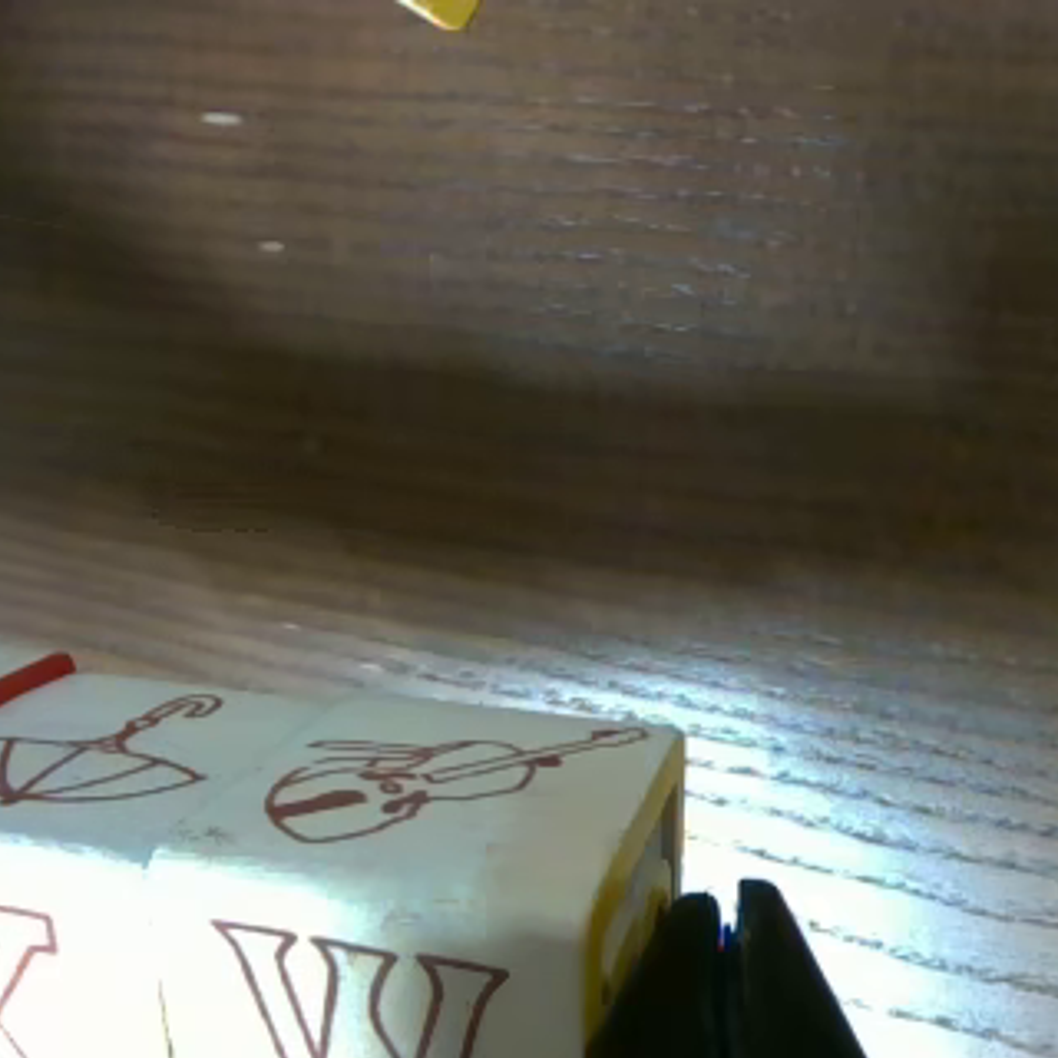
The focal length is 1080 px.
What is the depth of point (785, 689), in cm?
13.8
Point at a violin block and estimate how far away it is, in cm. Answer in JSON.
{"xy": [414, 891], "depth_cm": 7.7}
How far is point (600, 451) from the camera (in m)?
0.139
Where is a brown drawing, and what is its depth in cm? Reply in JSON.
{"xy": [24, 772], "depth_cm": 9.2}
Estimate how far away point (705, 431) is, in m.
0.135
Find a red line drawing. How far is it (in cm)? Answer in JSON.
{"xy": [355, 791], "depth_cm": 9.0}
